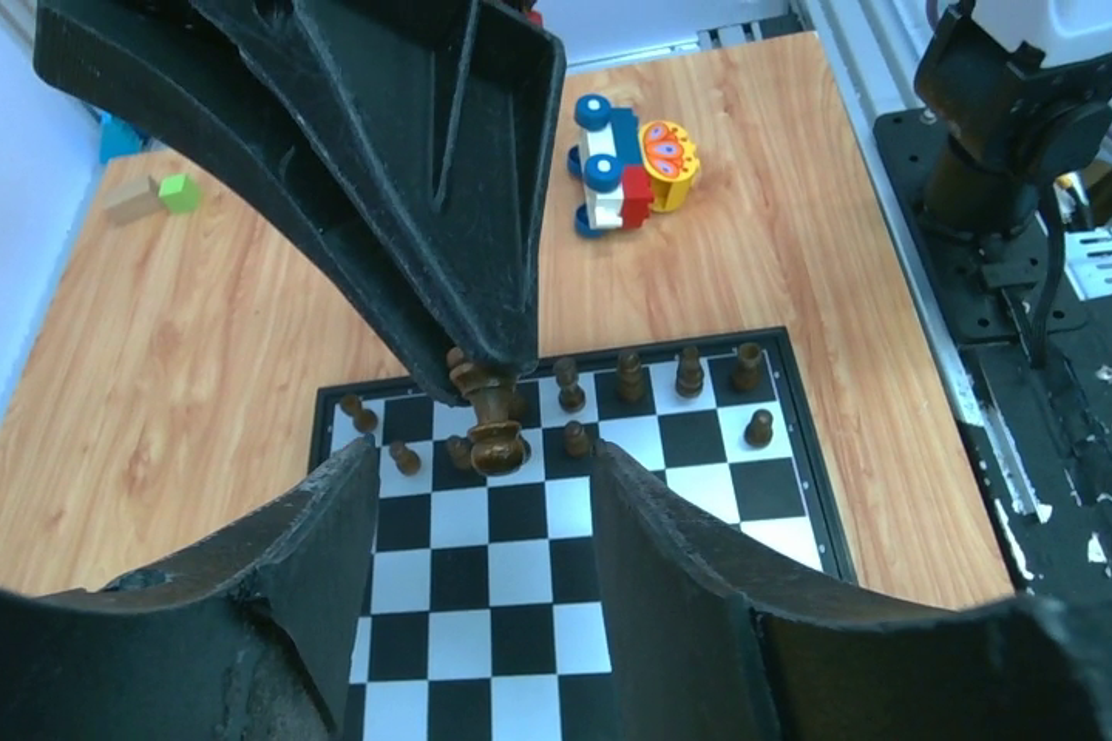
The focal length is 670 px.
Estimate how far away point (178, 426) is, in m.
0.514
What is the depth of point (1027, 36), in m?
0.310
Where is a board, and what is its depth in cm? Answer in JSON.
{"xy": [481, 663], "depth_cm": 36.2}
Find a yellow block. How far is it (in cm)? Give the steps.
Location: (672, 162)
Edge pixels: (646, 168), (698, 159)
Apparent size = √((698 - 646)² + (168 - 159)²) = 53 px
Real size ≈ 4.0 cm
Depth = focal length × real size / apparent size = 670 × 4.0 / 53 = 50.6 cm
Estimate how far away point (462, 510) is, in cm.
40.6
